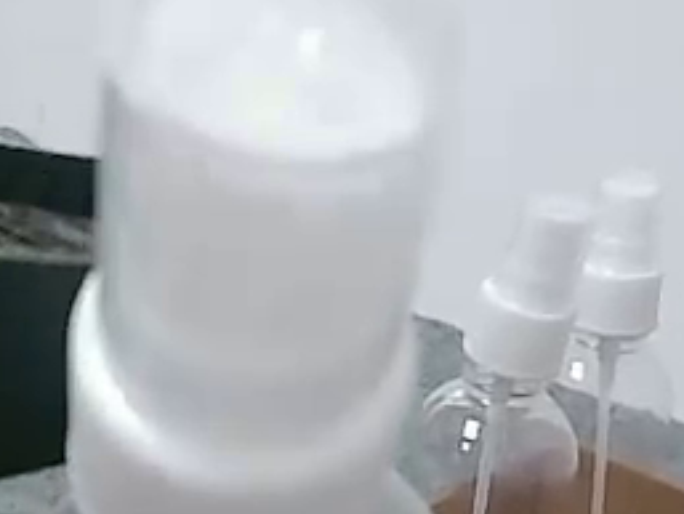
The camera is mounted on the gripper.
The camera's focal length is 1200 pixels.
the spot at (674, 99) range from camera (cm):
50
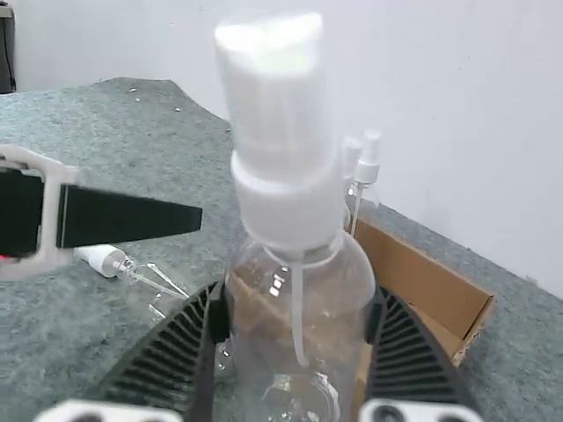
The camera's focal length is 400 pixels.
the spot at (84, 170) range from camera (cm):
44
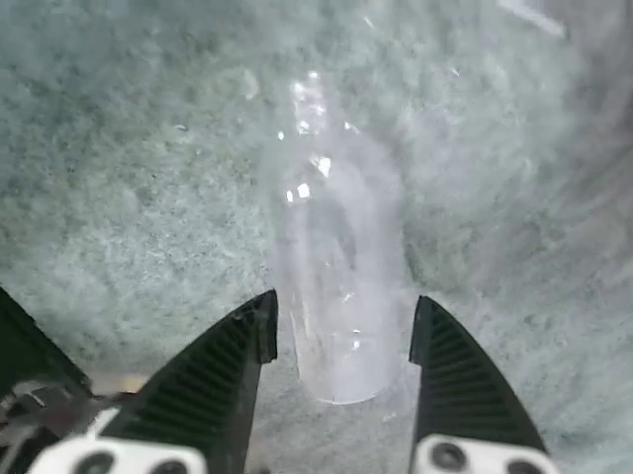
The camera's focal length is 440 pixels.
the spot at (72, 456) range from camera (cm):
7
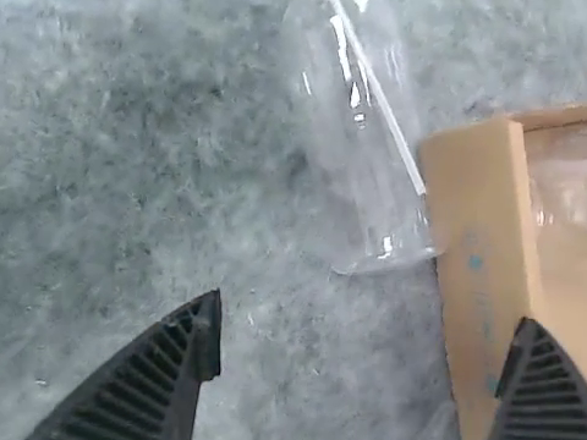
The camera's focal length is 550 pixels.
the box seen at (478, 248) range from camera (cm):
19
